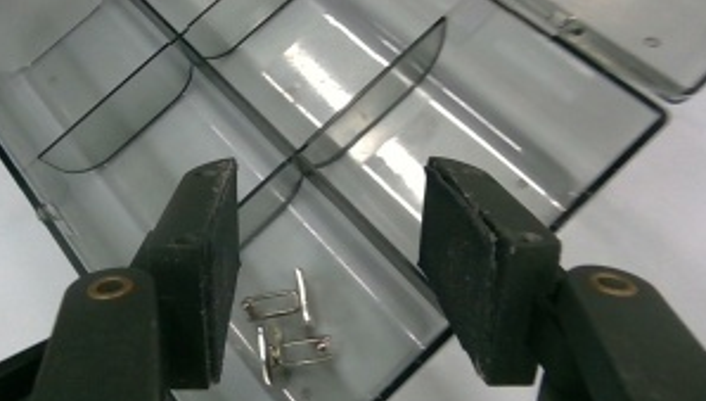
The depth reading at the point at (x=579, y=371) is 7 cm.
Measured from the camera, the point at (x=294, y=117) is 17 cm away.
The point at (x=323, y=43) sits 18 cm from the camera.
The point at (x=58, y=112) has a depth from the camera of 18 cm.
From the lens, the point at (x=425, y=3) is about 18 cm away.
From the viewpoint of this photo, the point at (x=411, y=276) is 15 cm away.
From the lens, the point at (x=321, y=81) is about 18 cm away.
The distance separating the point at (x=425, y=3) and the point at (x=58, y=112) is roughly 14 cm.
